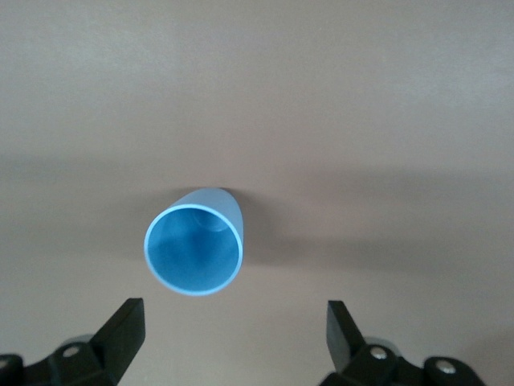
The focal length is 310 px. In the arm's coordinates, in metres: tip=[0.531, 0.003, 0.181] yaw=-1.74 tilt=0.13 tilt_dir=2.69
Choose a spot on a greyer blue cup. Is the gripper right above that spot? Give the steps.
Greyer blue cup: pixel (193, 240)
Going straight down, the gripper lands at: (253, 209)
Error right in the picture ≈ -0.061 m
Error up in the picture ≈ -0.025 m
Picture right, in the arm's axes = (cos(yaw), sin(yaw)) = (cos(-1.74), sin(-1.74)) = (-0.168, -0.986)
Picture up, in the arm's axes = (-sin(yaw), cos(yaw)) = (0.986, -0.168)
Move = error right × picture right + error up × picture up = -0.061 × (-0.168, -0.986) + (-0.025) × (0.986, -0.168) = (-0.014, 0.064) m
Goal = tip + move = (0.531, 0.003) + (-0.014, 0.064) = (0.517, 0.067) m
Distance to move = √((-0.014)² + 0.064²) = 0.066 m
Lined up (within 0.02 m)? 0.066 ≥ 0.02, so no
